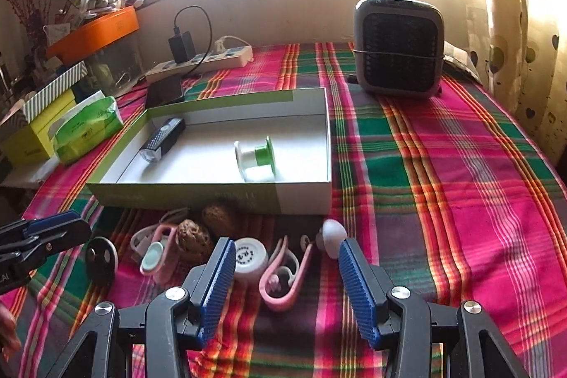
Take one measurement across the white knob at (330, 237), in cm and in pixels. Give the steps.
Physical size ≈ 2.0 cm
Edge pixels: (324, 251), (339, 222)
Size in the image = sqrt((339 - 324)^2 + (251 - 222)^2) = 33 px
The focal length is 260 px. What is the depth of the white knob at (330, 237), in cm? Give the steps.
Distance = focal length * physical size / size in the image = 260 * 2.0 / 33 = 15.8 cm
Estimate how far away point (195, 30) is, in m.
0.566
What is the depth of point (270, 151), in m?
0.220
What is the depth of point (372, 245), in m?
0.166
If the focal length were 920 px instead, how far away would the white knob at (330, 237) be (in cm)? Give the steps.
Distance = focal length * physical size / size in the image = 920 * 2.0 / 33 = 55.8 cm
